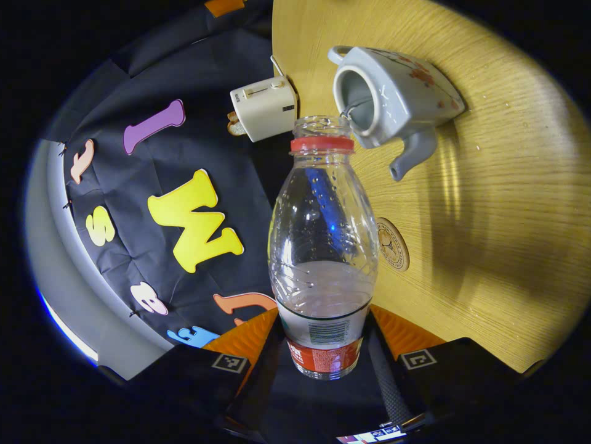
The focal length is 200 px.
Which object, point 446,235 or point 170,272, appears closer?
point 446,235

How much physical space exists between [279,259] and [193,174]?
703mm

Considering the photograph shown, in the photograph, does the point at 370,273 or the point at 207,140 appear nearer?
the point at 370,273

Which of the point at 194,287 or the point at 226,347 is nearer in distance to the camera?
the point at 226,347

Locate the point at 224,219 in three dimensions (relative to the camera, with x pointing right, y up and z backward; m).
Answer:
(-0.250, 0.009, -0.659)

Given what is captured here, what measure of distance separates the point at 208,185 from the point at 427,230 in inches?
26.55

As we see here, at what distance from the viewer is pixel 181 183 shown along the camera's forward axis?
643 millimetres

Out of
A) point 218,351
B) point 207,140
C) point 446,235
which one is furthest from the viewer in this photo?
point 207,140

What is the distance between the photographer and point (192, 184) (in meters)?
0.647

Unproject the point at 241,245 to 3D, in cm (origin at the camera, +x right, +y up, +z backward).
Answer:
(-19.3, -9.2, -66.7)

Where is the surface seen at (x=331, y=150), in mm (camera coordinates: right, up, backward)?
(16, 37, -84)

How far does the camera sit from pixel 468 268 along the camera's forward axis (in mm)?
123

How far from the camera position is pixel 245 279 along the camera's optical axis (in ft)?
2.237

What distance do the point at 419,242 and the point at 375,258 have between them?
151 mm

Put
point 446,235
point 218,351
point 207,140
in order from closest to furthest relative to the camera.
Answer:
point 218,351, point 446,235, point 207,140

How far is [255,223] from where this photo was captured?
656mm

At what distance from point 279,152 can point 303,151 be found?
594 mm

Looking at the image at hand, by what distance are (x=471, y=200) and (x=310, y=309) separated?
143 mm

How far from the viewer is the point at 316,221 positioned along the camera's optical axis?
8.2cm

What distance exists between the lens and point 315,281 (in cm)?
8.4

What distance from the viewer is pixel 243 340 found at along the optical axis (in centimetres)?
8.6

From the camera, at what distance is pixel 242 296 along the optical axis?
69.2cm

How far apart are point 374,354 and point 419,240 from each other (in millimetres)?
170
